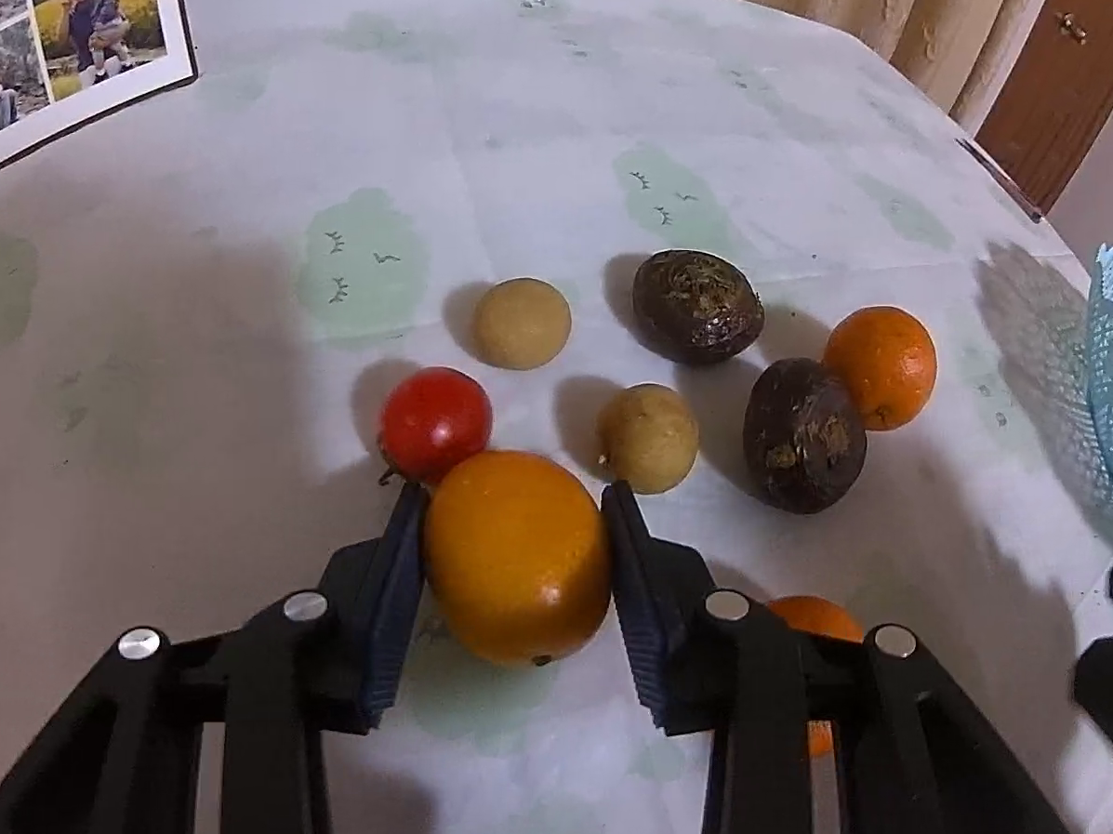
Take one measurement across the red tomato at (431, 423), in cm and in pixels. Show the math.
True size: about 2.7 cm
Opposite edges: (384, 458), (481, 387)
Apparent size = sqrt((481 - 384)^2 + (458 - 387)^2) = 120 px
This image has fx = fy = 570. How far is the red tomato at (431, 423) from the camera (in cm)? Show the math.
Distance = focal length * true size / apparent size = 570 * 2.7 / 120 = 12.8 cm
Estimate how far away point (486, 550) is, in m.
0.10
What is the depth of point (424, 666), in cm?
11.0
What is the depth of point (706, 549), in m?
0.13
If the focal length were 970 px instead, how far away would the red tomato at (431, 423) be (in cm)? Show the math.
Distance = focal length * true size / apparent size = 970 * 2.7 / 120 = 21.8 cm
